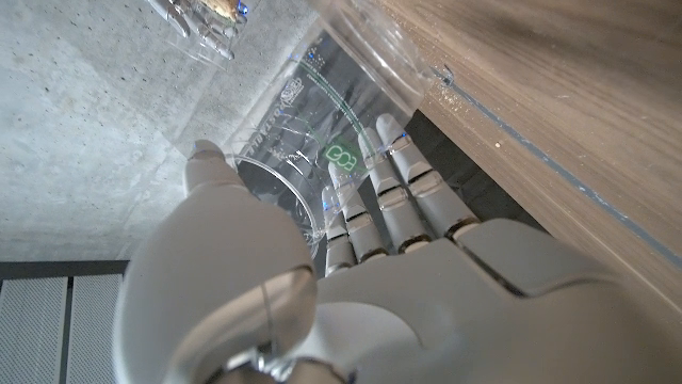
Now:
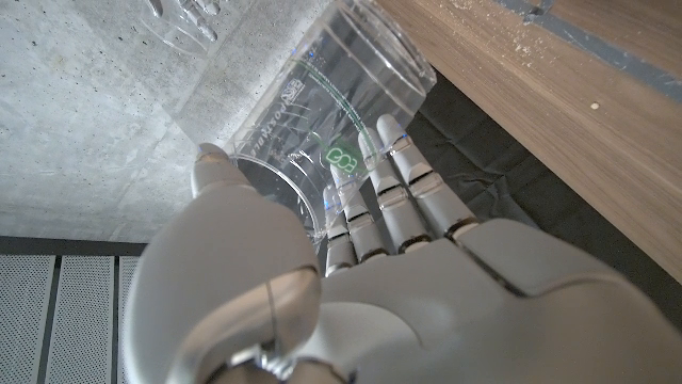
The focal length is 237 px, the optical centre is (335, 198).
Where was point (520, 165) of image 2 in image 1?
[472, 179]
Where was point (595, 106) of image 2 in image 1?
[498, 144]
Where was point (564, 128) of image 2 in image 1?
[490, 155]
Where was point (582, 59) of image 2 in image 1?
[480, 114]
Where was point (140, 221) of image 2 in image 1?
[145, 239]
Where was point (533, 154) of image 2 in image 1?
[482, 169]
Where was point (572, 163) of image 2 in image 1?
[505, 179]
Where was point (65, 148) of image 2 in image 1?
[75, 178]
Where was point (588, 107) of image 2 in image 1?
[496, 144]
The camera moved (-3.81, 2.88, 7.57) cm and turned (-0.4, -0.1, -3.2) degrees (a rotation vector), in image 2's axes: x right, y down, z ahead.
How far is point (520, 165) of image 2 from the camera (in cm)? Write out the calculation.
In image 1: (472, 179)
Lens distortion: small
Corrected for the turn = (472, 179) rotated by (0.4, 0.1, 3.2) degrees = (474, 185)
Parallax in x = 474 - 520 = -46 px
Pixels from centre = 474 - 335 = 139 px
Depth = (focal length * move right - pixels from centre * move ahead) / parallax = (237 * (-3.81) - 139 * 7.57) / (-46) = (-902.97 - 1052.23) / (-46) = -1955.2 / (-46) = 42.5 cm
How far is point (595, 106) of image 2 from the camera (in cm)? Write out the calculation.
In image 1: (498, 144)
Lens distortion: small, but non-square pixels can throw off triangulation
Estimated depth ≈ 23.4 cm
